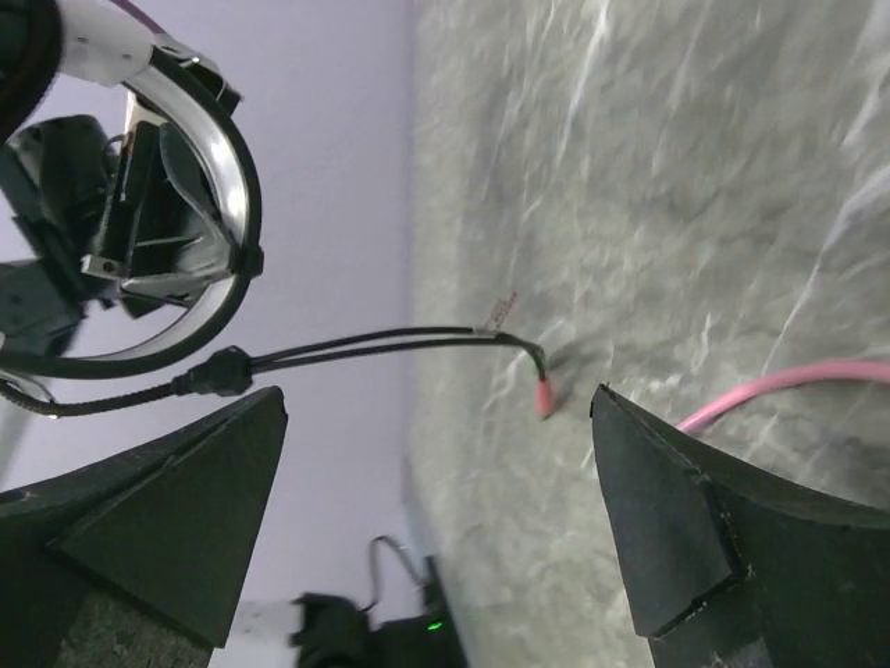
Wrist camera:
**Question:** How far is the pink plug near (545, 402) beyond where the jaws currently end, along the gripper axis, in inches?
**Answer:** Approx. 2.8in.

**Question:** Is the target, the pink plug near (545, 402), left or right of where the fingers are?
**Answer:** Confirmed: right.

